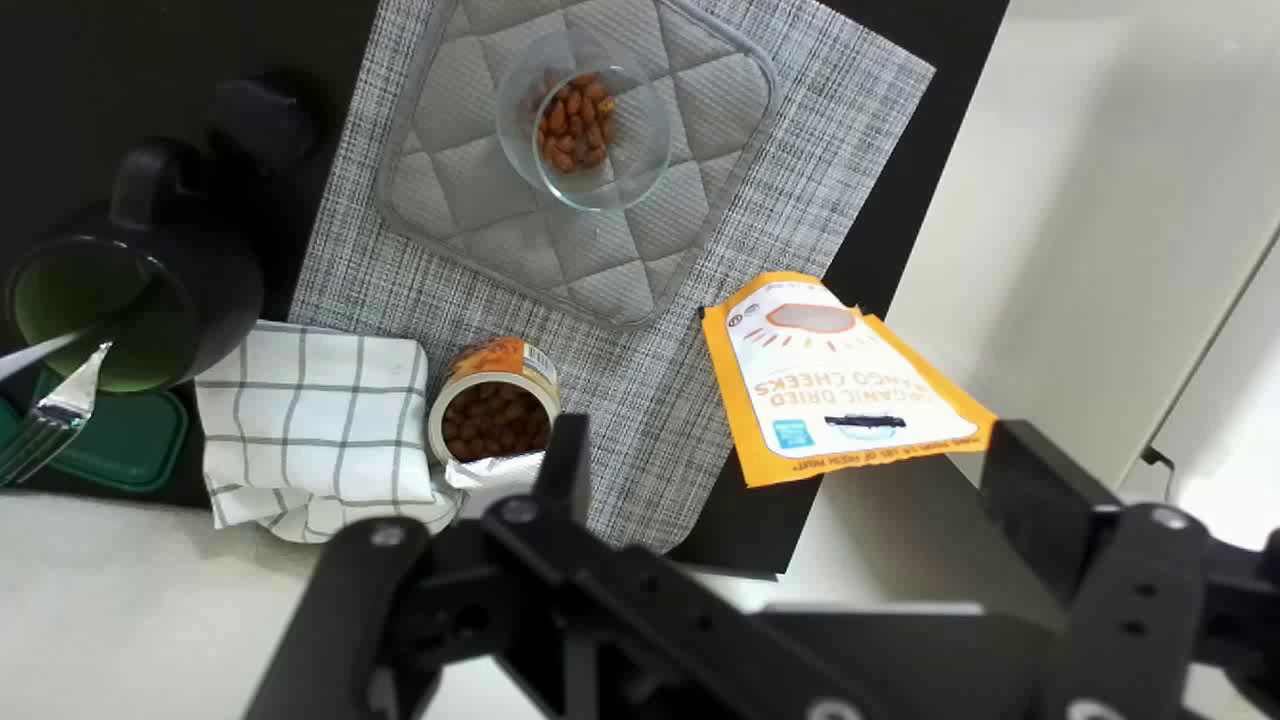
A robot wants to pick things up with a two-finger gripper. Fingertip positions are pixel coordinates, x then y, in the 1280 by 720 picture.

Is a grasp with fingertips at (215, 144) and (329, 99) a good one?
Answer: No

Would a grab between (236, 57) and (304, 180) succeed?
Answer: Yes

